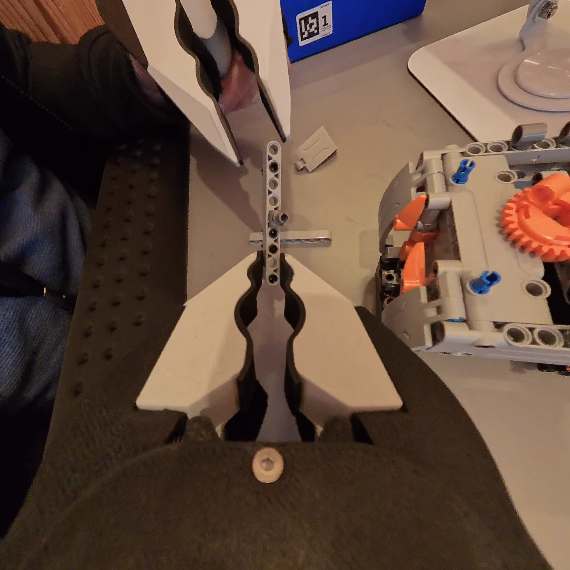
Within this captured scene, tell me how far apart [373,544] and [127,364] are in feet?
0.215

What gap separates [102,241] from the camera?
0.242 meters

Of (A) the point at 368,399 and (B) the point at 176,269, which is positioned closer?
(A) the point at 368,399

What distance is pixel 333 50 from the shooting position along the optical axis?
0.327m

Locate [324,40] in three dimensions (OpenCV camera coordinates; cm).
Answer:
(4.6, -29.2, 31.6)

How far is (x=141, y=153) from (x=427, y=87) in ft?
0.994

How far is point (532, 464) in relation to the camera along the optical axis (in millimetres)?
151

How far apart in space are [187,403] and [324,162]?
0.253 meters

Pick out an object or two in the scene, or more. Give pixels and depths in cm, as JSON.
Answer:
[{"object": "grey holed beam", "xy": [273, 182], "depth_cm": 13.6}]

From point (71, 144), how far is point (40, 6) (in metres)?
0.353

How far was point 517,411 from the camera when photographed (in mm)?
160

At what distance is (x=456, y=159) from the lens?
0.119m

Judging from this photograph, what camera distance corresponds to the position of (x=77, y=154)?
28.7cm

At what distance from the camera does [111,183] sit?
10.76 inches

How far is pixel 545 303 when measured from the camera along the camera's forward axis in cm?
9.2

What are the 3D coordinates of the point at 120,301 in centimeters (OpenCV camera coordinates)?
(-13.6, 1.3, 21.4)

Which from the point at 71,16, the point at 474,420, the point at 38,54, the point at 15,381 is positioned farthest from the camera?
the point at 71,16
